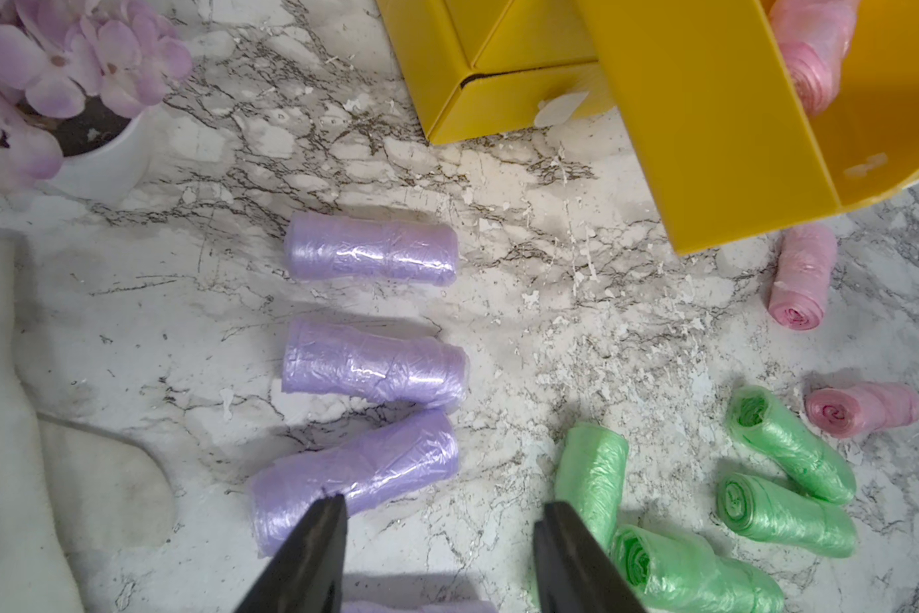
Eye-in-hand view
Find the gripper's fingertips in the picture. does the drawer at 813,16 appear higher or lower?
Higher.
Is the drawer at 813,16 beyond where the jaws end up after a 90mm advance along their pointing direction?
Yes.
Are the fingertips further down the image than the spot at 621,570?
No.
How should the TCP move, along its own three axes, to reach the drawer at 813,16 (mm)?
167mm right, 91mm up, 161mm forward.
